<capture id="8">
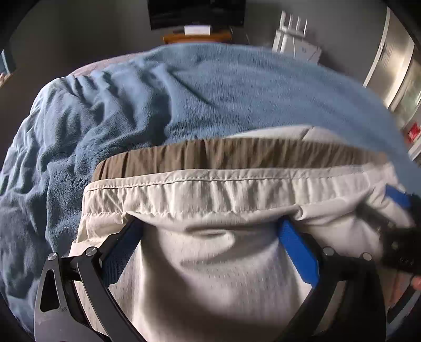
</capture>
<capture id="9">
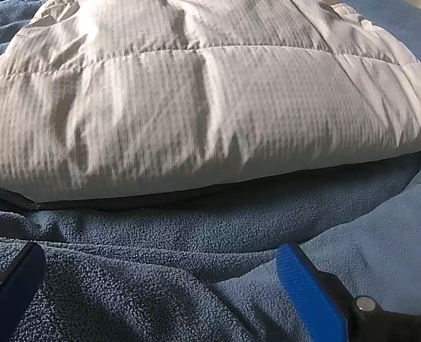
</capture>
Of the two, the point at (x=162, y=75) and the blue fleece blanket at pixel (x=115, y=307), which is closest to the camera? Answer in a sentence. Looking at the point at (x=162, y=75) and the blue fleece blanket at pixel (x=115, y=307), the camera sits closer to the blue fleece blanket at pixel (x=115, y=307).
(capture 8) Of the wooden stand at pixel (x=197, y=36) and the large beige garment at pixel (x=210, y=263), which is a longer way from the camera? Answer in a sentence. Of the wooden stand at pixel (x=197, y=36) and the large beige garment at pixel (x=210, y=263), the more distant from the viewpoint is the wooden stand.
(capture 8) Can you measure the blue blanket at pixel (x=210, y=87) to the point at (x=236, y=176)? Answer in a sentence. The blue blanket at pixel (x=210, y=87) and the point at (x=236, y=176) sit about 27.8 cm from each other.
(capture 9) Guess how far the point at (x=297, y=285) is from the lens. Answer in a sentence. The distance from the camera to the point at (x=297, y=285) comes out to 10.0 cm.
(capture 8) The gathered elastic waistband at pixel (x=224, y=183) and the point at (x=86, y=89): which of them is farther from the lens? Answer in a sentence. Checking the gathered elastic waistband at pixel (x=224, y=183) against the point at (x=86, y=89), the farther from the camera turns out to be the point at (x=86, y=89).
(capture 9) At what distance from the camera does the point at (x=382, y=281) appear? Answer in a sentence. The picture puts the point at (x=382, y=281) at a depth of 21.0 cm.
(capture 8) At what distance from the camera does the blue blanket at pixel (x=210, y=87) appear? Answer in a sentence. From where the picture was taken, the blue blanket at pixel (x=210, y=87) is about 30.9 cm away.
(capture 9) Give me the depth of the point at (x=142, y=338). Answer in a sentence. The range from the camera to the point at (x=142, y=338) is 14.0 cm.
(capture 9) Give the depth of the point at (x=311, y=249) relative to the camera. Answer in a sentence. The distance from the camera to the point at (x=311, y=249) comes out to 23.5 cm.
